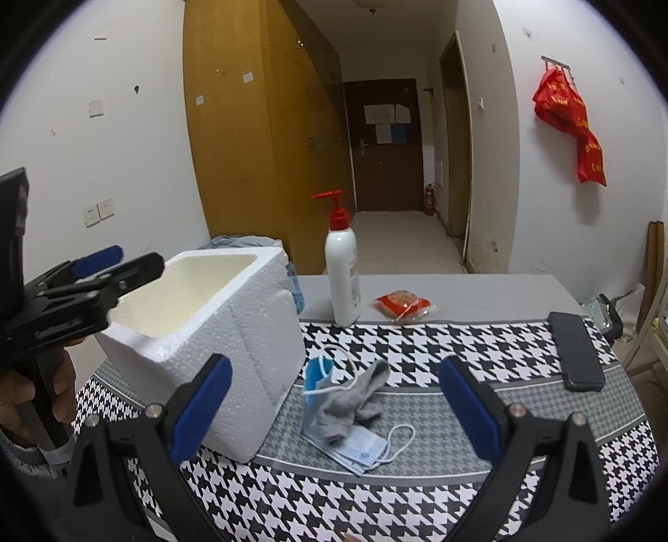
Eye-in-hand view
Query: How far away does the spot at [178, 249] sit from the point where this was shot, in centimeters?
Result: Around 132.4 centimeters.
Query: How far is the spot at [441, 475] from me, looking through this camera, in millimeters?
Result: About 175 millimeters from the camera.
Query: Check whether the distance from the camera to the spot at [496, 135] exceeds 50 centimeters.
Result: yes
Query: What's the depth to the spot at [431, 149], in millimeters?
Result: The depth is 3152 millimeters.
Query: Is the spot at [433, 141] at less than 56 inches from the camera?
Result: no
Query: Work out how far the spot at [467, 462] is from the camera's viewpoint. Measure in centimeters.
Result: The camera is 18.0 centimeters from the spot at [467, 462].
